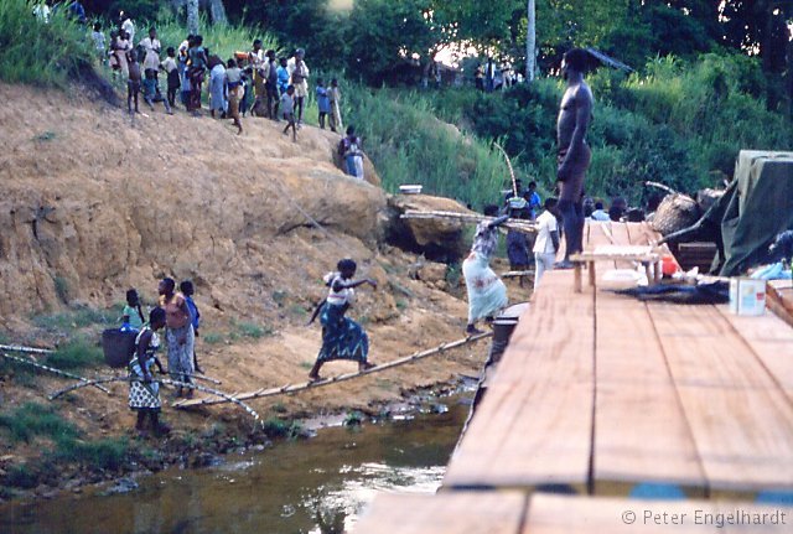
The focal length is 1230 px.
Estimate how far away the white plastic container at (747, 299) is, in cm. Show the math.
Edge pixels: (748, 277), (748, 316)
Actual span ≈ 18.2 cm
Apparent span = 316 - 277 = 39 px
Depth = focal length × actual span / apparent span = 1230 × 18.2 / 39 = 574.0 cm
